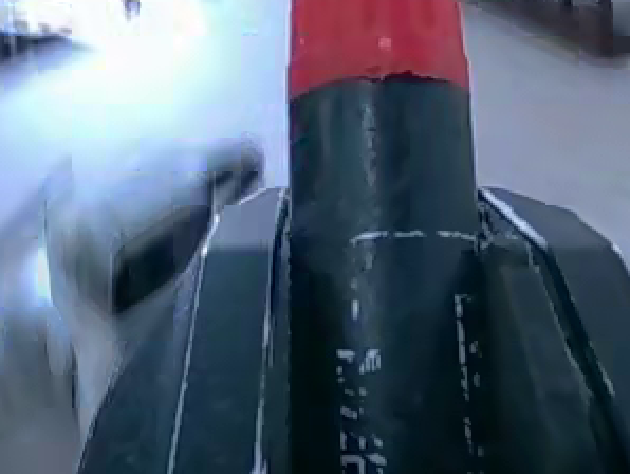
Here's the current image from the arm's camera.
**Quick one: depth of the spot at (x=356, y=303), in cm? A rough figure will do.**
Depth: 8 cm.

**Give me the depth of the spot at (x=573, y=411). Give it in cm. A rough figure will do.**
That's 6 cm.

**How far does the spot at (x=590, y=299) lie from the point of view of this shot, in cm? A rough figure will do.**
Close to 7 cm.

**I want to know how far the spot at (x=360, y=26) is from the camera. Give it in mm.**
The camera is 89 mm from the spot at (x=360, y=26).

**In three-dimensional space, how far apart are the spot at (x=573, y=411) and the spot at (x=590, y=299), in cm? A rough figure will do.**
Looks like 1 cm.

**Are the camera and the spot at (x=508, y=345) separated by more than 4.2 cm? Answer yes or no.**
Yes

